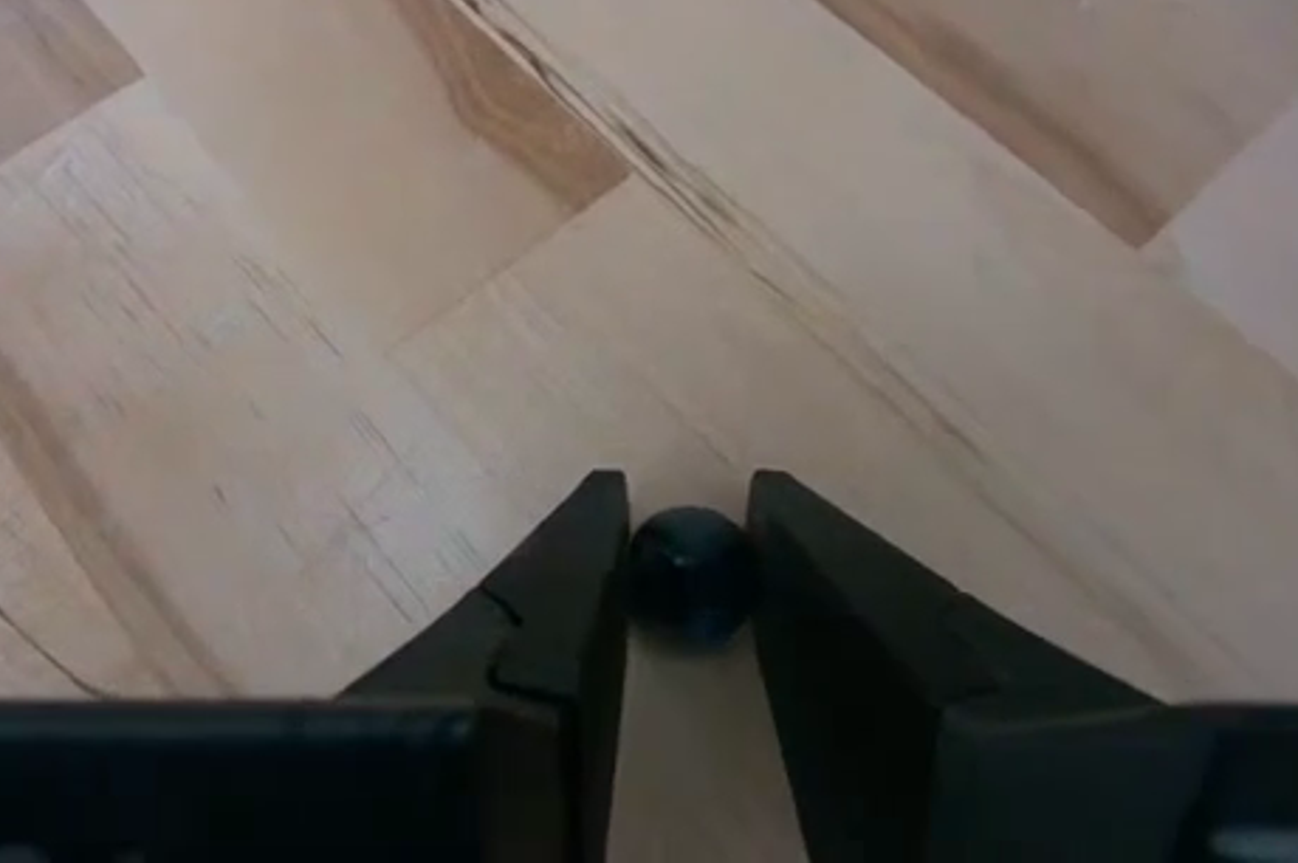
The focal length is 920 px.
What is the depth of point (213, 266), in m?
0.12
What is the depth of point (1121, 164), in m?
0.13
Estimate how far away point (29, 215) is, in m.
0.12
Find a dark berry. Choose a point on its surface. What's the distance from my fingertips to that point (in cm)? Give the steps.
Where the fingertips would meet: at (707, 523), depth ~ 11.0 cm
Dark berry: at (692, 571), depth ~ 9.7 cm
Forward = object depth - fingertip depth = 9.7 - 11.0 = -1.3 cm
Right of the fingertips ~ -0.3 cm
Down from the fingertips ~ 0.3 cm
Total distance = sqrt(forward**2 + right**2 + down**2) = sqrt((-1.3)**2 + (-0.3)**2 + 0.3**2) = 1.4 cm
